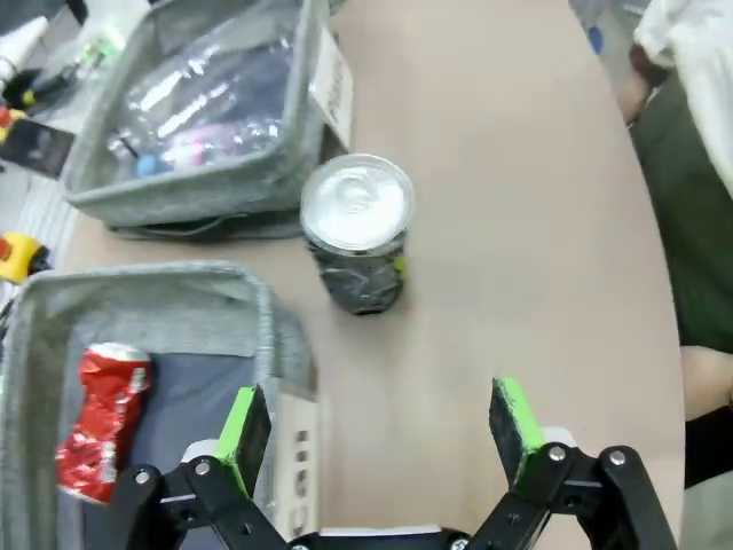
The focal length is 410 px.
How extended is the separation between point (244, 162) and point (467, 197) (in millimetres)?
189

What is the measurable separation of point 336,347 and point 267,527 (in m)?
0.229

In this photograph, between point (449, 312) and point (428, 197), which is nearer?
point (449, 312)

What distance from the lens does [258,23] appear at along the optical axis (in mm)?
424

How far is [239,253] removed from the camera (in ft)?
1.111

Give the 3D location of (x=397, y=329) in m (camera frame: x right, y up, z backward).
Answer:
(0.023, -0.032, -0.306)

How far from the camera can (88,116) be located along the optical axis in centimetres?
31.4

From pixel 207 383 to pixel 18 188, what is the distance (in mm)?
677

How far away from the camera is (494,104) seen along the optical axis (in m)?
0.384

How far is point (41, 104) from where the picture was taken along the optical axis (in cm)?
64.6

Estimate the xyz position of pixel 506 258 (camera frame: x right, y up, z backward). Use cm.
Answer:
(11.2, 2.2, -32.1)

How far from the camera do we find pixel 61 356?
0.290 meters

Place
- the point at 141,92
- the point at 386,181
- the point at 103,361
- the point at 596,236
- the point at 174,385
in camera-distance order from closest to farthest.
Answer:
the point at 386,181, the point at 103,361, the point at 174,385, the point at 596,236, the point at 141,92

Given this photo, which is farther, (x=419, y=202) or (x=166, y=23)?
(x=166, y=23)

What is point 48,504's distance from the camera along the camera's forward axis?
23.7 centimetres

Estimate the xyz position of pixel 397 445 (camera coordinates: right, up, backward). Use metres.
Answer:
(0.022, -0.111, -0.275)

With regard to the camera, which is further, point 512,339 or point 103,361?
point 512,339

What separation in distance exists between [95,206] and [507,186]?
35.1 cm

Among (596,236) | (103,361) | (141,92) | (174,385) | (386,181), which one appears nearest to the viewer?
(386,181)

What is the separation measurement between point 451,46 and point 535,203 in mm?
227

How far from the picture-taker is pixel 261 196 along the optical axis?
0.287 m

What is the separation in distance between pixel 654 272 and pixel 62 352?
1.719 ft

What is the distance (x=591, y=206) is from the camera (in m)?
0.335
